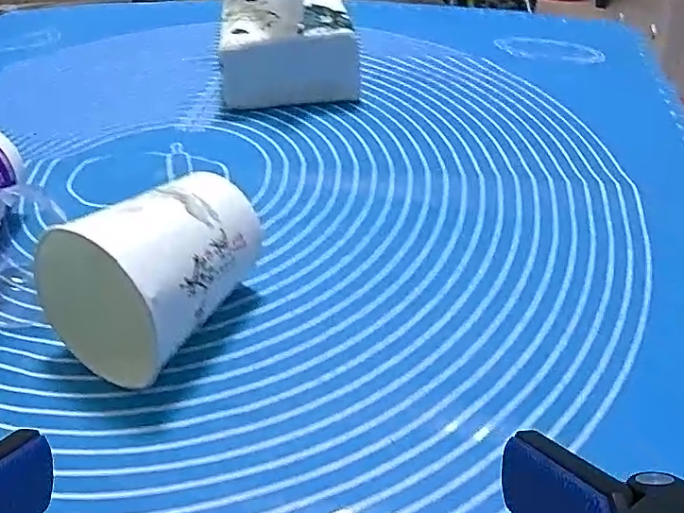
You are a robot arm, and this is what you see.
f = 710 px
Measured in 3D, the distance from the tissue box at (308, 64) to the white cup at (129, 278) is 0.253 m.
The estimated depth of the white cup at (129, 278) from the camera is 0.237 m.
Measured along its longest side, the white cup at (129, 278) is about 0.094 m.
